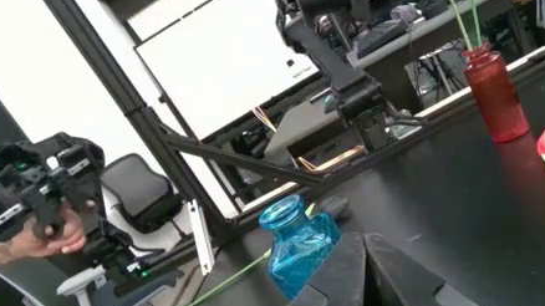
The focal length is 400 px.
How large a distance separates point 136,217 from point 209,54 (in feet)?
4.945

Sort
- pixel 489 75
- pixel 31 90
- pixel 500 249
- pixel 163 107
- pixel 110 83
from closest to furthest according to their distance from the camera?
pixel 500 249, pixel 489 75, pixel 110 83, pixel 31 90, pixel 163 107

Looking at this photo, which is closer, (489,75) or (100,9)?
(489,75)

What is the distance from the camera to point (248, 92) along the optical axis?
3.540 m

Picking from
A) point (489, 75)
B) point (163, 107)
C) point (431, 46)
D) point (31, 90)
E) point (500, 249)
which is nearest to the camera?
point (500, 249)

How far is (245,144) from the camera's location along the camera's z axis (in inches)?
140.85

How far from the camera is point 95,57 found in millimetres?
718

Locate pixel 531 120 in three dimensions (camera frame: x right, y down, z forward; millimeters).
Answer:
(375, -49, 543)

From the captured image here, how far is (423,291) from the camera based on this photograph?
6.7 cm

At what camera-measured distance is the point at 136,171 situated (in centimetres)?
366.5

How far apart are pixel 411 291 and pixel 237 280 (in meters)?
0.581

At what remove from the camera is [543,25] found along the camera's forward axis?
2.990 metres

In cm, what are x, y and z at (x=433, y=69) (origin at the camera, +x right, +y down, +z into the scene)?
(45.2, -23.6, 110.0)

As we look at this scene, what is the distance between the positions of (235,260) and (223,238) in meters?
0.130

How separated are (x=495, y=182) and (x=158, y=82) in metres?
3.262

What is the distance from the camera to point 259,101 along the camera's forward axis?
11.674 ft

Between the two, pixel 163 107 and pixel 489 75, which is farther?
pixel 163 107

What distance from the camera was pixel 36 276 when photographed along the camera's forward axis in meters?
1.125

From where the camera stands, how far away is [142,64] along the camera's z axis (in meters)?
3.310

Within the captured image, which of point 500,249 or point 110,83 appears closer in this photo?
point 500,249

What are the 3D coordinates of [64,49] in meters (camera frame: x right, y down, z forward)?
(-1.386, -0.693, 2.999)

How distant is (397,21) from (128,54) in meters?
2.442

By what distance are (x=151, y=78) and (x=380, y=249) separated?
3.373 metres
